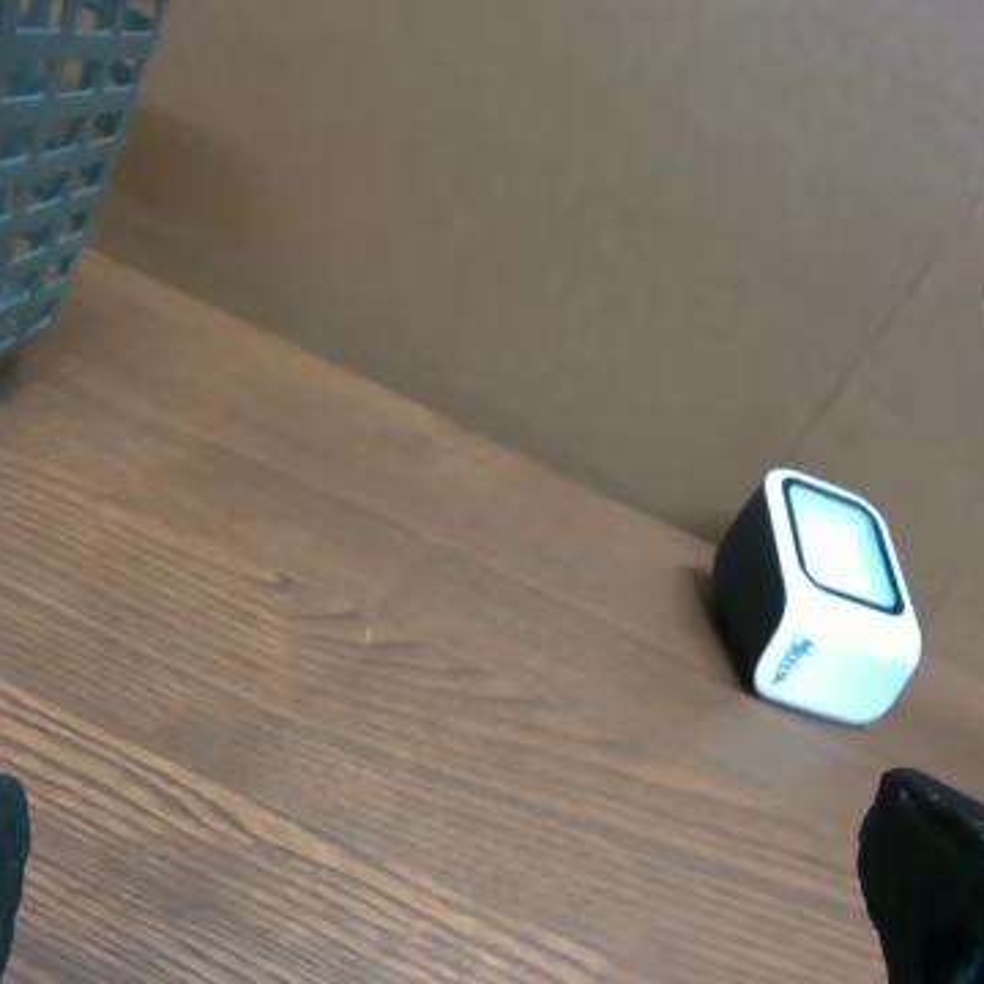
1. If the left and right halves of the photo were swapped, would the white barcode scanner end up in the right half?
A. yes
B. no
B
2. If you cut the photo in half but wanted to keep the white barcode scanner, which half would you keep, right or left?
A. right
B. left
A
